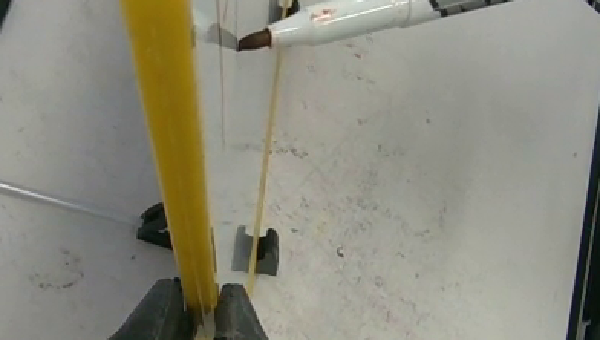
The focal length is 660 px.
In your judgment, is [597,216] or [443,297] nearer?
[443,297]

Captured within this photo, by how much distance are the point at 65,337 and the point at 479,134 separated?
0.33 meters

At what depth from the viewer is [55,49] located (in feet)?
1.12

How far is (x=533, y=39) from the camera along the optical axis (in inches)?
23.30

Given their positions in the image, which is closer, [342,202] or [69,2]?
[69,2]

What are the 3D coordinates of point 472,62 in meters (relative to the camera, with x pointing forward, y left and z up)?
(0.530, -0.129, 0.081)

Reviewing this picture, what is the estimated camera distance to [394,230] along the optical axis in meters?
0.41

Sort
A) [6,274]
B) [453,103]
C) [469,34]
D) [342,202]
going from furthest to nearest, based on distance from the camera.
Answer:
[469,34] → [453,103] → [342,202] → [6,274]

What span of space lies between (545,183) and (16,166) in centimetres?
38.2

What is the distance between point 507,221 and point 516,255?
0.080 feet

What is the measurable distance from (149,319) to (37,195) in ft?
0.69

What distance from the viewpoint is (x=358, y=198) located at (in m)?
0.41

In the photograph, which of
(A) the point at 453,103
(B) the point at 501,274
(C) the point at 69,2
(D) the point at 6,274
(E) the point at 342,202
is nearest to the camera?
(D) the point at 6,274

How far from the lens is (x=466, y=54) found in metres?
0.53

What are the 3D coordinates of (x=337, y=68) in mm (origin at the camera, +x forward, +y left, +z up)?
(448, -23, 66)

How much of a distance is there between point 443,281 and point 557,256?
11.6 cm

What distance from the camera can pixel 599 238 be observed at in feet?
1.69

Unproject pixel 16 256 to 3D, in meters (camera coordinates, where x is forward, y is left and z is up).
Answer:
(0.284, 0.128, -0.039)

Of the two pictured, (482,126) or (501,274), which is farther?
(482,126)

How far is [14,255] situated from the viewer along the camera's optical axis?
0.28 meters

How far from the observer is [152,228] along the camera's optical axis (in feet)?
1.04

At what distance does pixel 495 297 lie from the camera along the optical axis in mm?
436

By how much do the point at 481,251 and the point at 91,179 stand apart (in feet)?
0.85
